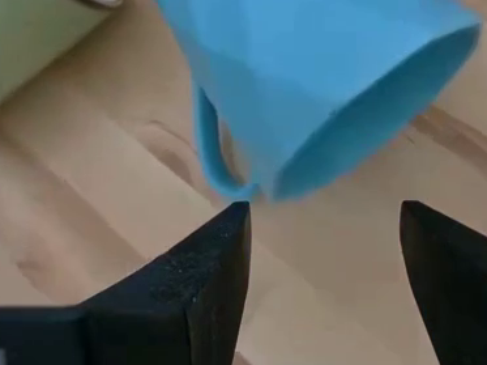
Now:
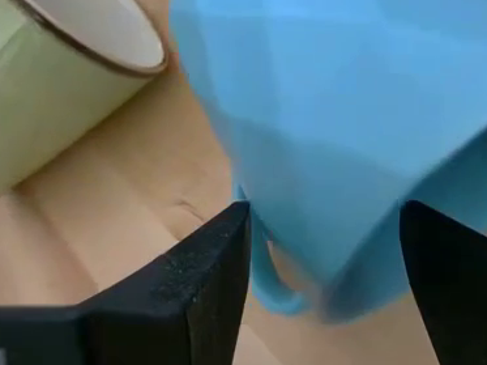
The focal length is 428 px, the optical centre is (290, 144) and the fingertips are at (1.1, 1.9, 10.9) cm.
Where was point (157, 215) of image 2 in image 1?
[129, 132]
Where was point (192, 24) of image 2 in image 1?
out of view
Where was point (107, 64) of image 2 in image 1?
out of view
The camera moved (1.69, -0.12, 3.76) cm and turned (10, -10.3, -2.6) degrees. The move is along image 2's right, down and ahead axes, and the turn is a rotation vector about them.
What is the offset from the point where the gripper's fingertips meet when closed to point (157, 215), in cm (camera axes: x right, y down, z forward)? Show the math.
Match in image 1: (129, 132)
Lens distortion: small
Corrected for the turn = (129, 132) rotated by (-10, 10.3, 2.6) degrees = (210, 201)
Disparity in x = 210 - 157 = 53 px
Pixels from centre = 210 - 290 = -80 px
Depth = (focal length * move right - pixels from centre * move ahead) / disparity = (428 * 1.69 - (-80) * 3.76) / 53 = (723.32 - (-300.8)) / 53 = 1024.12 / 53 = 19.3 cm
Right of the camera = (x - centre x) * depth / focal length = (157 - 290) * 19.3 / 428 = -6.0 cm
Down from the camera = (y - centre y) * depth / focal length = (215 - 144) * 19.3 / 428 = 3.2 cm
Offset = (right, down, depth) - fingertips = (-6.0, 3.2, 19.3) - (1.1, 1.9, 10.9) = (-7.1, 1.3, 8.4) cm
Would closing now pinch that exact spot? no
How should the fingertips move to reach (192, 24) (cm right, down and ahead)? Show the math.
Match in image 1: out of view, so can't triangulate
Estimated depth ~ 11.9 cm
Right of the camera = (x - centre x) * depth / focal length = (192 - 290) * 11.9 / 428 = -2.7 cm
Down from the camera = (y - centre y) * depth / focal length = (24 - 144) * 11.9 / 428 = -3.3 cm
Offset = (right, down, depth) - fingertips = (-2.7, -3.3, 11.9) - (1.1, 1.9, 10.9) = (-3.8, -5.2, 1.0) cm
Would closing now pinch that exact spot? no
